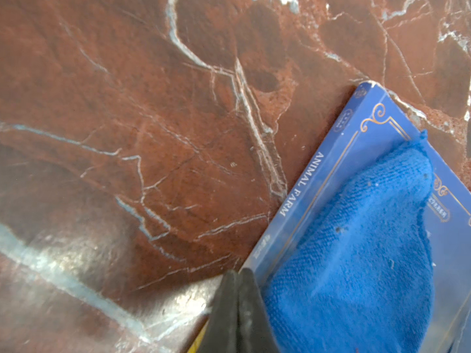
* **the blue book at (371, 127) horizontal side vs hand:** Right
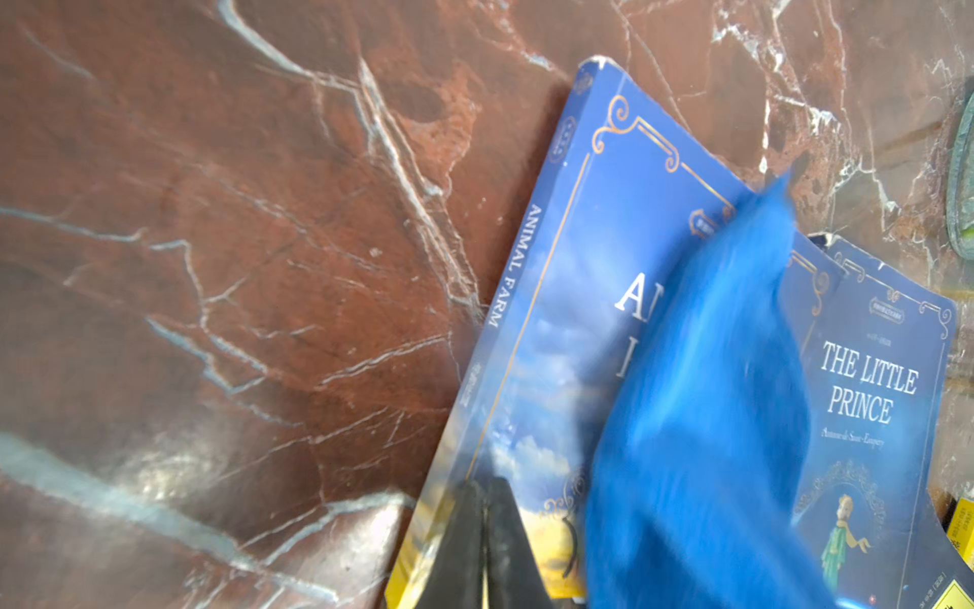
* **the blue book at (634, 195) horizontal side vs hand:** Right
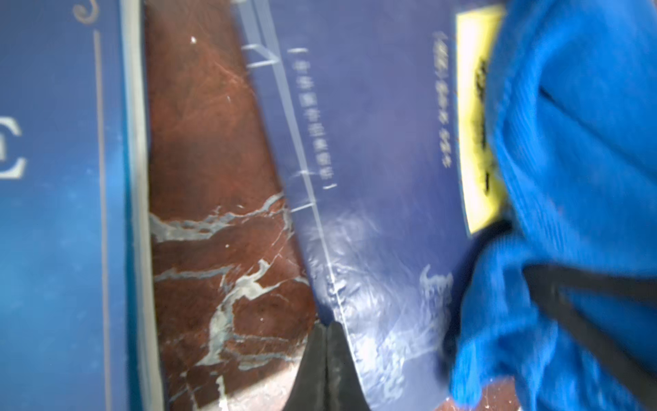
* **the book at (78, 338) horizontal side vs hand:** Left
